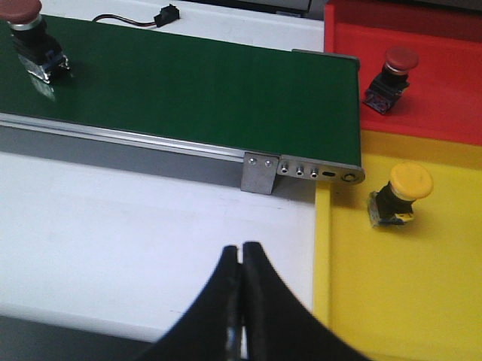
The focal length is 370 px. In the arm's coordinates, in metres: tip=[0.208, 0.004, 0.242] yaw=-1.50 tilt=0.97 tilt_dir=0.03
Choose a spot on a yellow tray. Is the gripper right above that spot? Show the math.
Yellow tray: pixel (422, 301)
Spot straight below the gripper: below the picture
Offset right in the picture ≈ 0.176 m
Offset up in the picture ≈ 0.058 m
Picture right, in the arm's axes = (cos(yaw), sin(yaw)) = (cos(-1.50), sin(-1.50)) = (0.071, -0.997)
Picture up, in the arm's axes = (-sin(yaw), cos(yaw)) = (0.997, 0.071)
Move = offset right × picture right + offset up × picture up = 0.176 × (0.071, -0.997) + 0.058 × (0.997, 0.071) = (0.070, -0.171) m
Target = tip + move = (0.208, 0.004) + (0.070, -0.171) = (0.278, -0.167) m
Length of the move = √(0.070² + (-0.171)²) = 0.185 m
Lined up (within 0.02 m)? 0.185 ≥ 0.02, so no
